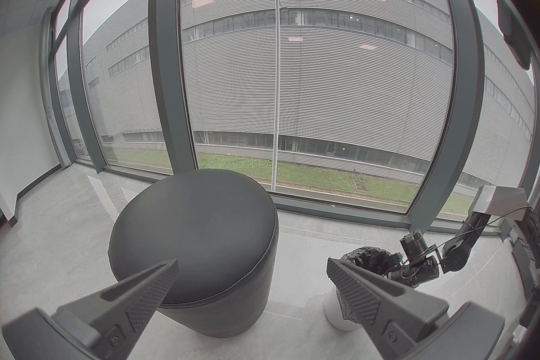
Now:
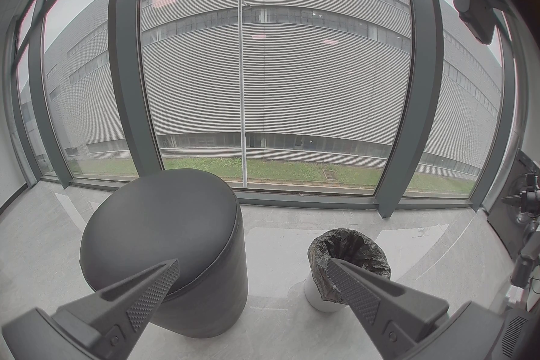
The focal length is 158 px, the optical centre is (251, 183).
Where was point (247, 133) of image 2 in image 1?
[280, 136]
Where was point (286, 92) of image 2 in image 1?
[322, 97]
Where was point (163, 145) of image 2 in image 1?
[196, 140]
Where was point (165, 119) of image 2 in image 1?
[199, 116]
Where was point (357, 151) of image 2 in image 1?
[391, 163]
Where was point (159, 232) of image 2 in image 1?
[194, 235]
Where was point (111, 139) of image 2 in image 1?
[146, 130]
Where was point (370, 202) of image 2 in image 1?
[402, 220]
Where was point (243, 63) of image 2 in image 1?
[279, 65]
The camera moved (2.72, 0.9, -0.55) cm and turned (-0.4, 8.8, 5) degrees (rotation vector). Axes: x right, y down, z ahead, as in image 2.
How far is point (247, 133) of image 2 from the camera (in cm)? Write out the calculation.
Match in image 1: (280, 136)
Lens distortion: small
Corrected for the turn = (280, 136) rotated by (0.4, -8.8, -5) degrees = (251, 134)
Disparity in x = 251 - 247 = 4 px, too small to triangulate
Depth ≈ 78.8 cm
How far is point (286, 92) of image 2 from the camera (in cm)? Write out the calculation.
Match in image 1: (322, 97)
Lens distortion: too large to triangulate
Depth ≈ 65.7 cm
